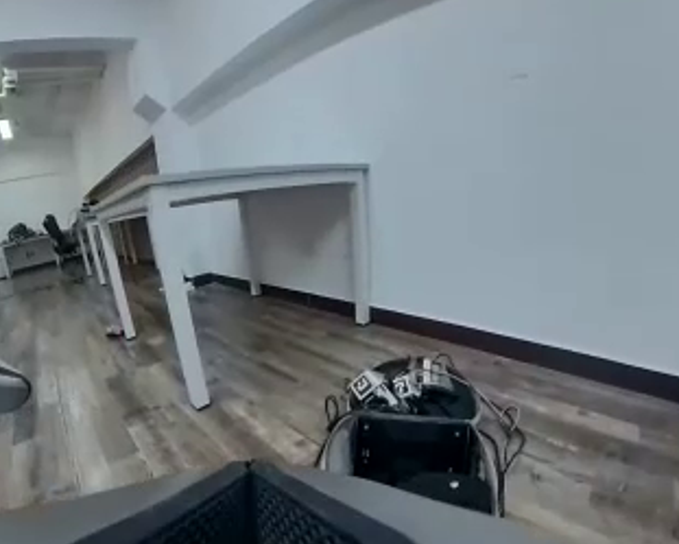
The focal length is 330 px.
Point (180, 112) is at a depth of 238.2 cm.
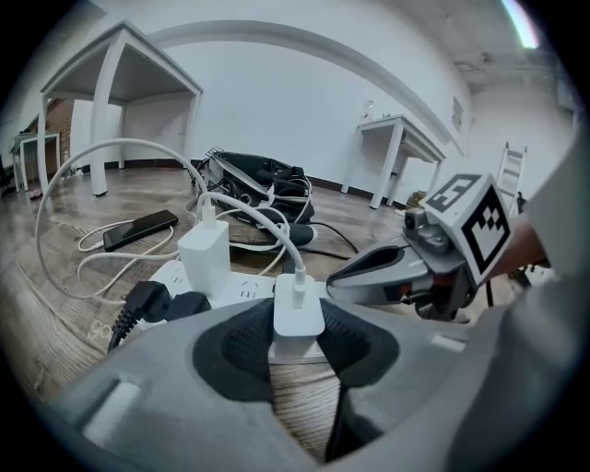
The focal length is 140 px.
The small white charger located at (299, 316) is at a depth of 8.5 cm.
